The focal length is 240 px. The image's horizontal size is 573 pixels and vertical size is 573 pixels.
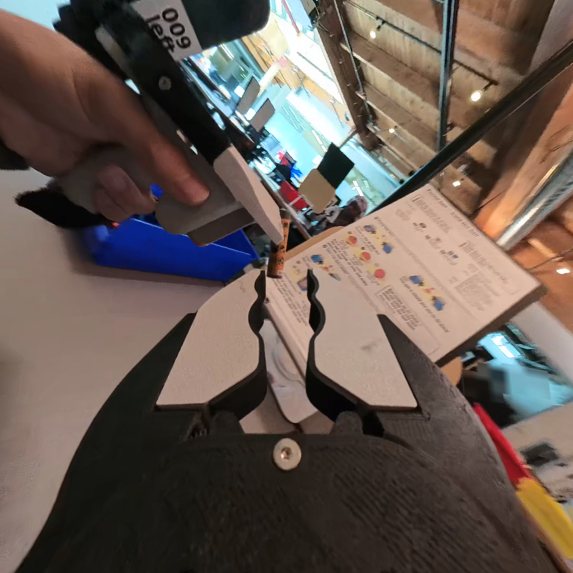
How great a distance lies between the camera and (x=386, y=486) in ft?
0.149

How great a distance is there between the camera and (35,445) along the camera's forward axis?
0.194 meters

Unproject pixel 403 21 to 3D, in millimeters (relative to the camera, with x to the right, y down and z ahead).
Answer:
(1764, -4010, 3640)

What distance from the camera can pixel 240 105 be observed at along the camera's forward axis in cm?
247.5

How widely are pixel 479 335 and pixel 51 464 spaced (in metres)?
0.545

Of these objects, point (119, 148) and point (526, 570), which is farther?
point (119, 148)

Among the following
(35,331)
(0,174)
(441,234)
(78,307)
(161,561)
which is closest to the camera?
(161,561)

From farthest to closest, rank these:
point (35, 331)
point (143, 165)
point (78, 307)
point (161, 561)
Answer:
point (78, 307) > point (35, 331) > point (143, 165) > point (161, 561)

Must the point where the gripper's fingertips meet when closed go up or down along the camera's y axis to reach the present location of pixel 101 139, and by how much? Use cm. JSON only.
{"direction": "up", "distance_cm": 7.3}

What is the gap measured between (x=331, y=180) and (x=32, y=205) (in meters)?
2.011

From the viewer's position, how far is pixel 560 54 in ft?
1.996

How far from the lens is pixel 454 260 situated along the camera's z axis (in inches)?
17.77

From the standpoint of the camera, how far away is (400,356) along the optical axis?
3.01 inches

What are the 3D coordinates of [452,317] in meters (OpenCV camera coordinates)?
(0.279, 0.053, 0.404)

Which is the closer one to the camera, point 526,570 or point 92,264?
point 526,570

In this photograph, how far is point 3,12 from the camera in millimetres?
107

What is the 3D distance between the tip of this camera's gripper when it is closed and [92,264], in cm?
33.6

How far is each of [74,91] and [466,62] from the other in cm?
497.0

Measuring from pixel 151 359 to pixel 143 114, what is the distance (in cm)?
12.2

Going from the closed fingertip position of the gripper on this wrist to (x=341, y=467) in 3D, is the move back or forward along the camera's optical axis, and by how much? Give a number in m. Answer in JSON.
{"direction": "back", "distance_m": 0.097}

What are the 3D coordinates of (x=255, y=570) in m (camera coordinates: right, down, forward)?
(-0.005, 0.043, 0.037)

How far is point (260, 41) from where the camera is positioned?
16.064 ft

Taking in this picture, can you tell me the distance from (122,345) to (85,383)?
0.193ft

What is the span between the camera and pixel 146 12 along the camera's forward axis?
13.8cm

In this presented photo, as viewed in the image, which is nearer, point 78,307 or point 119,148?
point 119,148

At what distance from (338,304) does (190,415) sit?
65 millimetres

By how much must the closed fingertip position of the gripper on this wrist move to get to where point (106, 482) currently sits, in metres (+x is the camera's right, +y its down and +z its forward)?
(-0.037, 0.048, -0.096)
